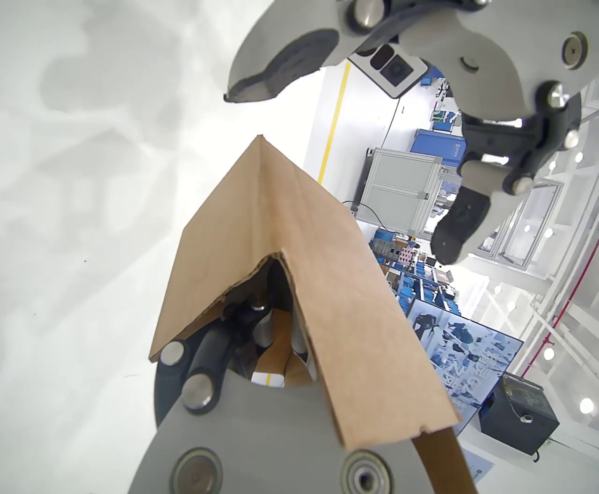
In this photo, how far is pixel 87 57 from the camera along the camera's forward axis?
0.150 m

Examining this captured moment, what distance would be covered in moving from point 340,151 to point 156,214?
7.228ft

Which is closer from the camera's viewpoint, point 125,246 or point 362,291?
point 362,291

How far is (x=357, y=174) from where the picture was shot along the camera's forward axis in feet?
9.452

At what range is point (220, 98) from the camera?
244 millimetres

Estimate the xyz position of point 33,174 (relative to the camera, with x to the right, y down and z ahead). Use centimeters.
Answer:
(-18.0, -4.7, 15.1)

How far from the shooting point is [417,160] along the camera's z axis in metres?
2.710

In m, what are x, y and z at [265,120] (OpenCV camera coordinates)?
(-0.030, -0.164, 0.309)

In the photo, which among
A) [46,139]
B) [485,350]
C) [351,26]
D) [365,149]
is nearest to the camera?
[351,26]

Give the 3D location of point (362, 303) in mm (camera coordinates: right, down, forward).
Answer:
(26, 22, 76)

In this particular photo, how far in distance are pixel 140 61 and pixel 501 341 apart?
252.4 cm

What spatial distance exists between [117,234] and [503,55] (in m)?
0.283

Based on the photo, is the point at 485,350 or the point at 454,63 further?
the point at 485,350

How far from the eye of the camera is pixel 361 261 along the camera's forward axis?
0.096 meters

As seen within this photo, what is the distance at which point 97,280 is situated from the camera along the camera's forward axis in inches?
8.35

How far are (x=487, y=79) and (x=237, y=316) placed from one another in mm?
133

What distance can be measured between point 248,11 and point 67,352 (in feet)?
1.314

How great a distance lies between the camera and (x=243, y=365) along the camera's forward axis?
0.079 meters

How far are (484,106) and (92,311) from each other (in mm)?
333

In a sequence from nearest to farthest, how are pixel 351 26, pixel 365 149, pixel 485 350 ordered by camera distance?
pixel 351 26, pixel 485 350, pixel 365 149

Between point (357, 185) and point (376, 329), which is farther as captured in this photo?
point (357, 185)

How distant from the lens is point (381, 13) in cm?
6.3

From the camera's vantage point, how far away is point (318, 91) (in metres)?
0.381
